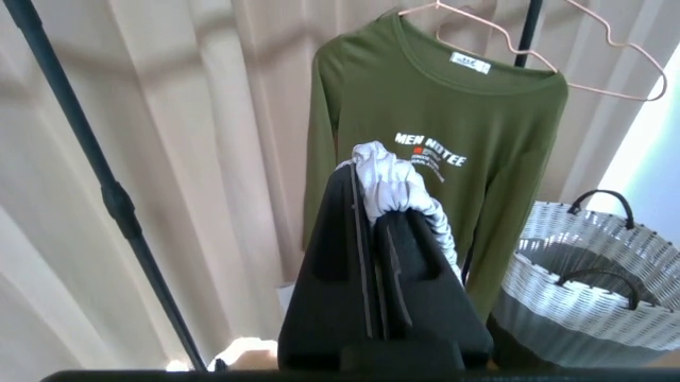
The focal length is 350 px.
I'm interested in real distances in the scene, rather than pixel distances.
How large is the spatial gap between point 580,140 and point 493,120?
850 mm

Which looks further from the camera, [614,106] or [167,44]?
[614,106]

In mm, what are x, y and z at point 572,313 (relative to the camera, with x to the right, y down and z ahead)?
(546, 280, 780)

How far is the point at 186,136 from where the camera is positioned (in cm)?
70.8

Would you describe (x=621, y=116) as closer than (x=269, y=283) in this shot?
No

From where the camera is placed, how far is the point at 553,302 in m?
0.79

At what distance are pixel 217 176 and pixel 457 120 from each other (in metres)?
0.51

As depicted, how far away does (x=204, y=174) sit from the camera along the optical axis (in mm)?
771

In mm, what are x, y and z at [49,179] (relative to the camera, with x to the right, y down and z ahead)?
(-528, -22, 639)

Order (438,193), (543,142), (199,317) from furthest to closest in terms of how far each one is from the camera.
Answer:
(199,317) > (438,193) > (543,142)

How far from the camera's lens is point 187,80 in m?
0.63

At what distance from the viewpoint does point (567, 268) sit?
103.5 cm

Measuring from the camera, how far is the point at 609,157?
130.4cm

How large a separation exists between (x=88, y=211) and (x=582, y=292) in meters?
1.06

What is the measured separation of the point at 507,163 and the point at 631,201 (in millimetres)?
1166

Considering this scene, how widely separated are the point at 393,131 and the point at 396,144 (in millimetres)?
27

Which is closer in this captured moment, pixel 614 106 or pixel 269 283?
pixel 269 283

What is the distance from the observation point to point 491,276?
72.4cm

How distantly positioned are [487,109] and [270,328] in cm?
91.2

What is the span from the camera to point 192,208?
2.740ft

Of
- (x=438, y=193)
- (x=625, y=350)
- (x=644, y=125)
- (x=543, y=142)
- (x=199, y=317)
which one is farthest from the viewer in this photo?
(x=644, y=125)

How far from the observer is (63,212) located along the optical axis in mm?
684

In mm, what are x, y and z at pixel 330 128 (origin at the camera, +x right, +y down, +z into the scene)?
(-7, -127, 699)
